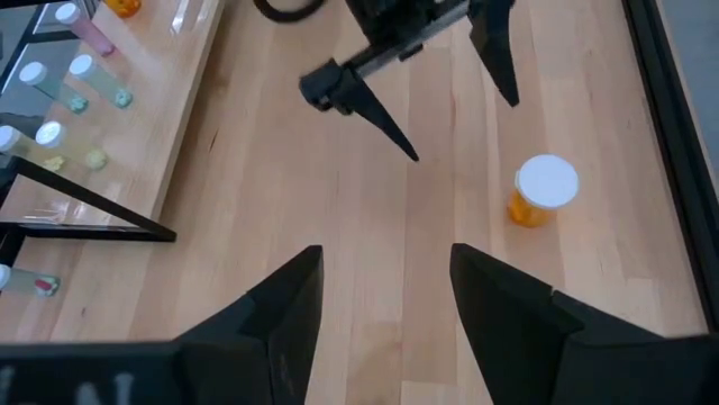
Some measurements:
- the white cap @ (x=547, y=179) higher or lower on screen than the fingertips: higher
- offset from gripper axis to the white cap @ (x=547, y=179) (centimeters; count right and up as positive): +14, -3
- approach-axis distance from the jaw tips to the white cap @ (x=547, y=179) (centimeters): 18
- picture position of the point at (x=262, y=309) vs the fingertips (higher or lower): lower
